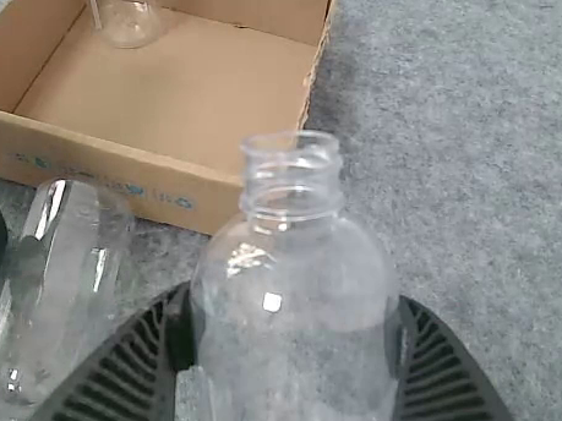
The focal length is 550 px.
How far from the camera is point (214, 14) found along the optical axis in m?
0.36

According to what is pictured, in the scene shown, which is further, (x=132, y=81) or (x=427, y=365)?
(x=132, y=81)

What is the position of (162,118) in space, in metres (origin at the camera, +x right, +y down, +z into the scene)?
(-0.069, -0.054, 0.322)

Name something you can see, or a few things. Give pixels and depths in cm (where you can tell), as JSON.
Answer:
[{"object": "upright clear bottle", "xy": [292, 273]}, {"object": "box floor", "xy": [168, 89], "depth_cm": 33.5}]

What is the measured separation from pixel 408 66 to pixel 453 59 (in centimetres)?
3.3

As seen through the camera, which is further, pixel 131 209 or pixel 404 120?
pixel 404 120

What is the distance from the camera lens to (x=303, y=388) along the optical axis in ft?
0.38

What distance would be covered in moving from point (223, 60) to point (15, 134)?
0.14 metres

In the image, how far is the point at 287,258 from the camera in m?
0.12

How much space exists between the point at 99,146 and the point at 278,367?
0.519 ft

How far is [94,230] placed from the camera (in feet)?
0.89

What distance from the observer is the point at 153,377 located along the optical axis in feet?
0.33

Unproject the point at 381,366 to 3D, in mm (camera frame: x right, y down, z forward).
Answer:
(22, 34, 119)

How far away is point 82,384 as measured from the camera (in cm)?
9.4

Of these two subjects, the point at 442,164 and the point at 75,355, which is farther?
the point at 442,164

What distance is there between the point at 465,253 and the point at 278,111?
135 millimetres

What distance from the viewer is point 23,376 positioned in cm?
23.9

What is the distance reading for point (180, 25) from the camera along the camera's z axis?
36.3 centimetres
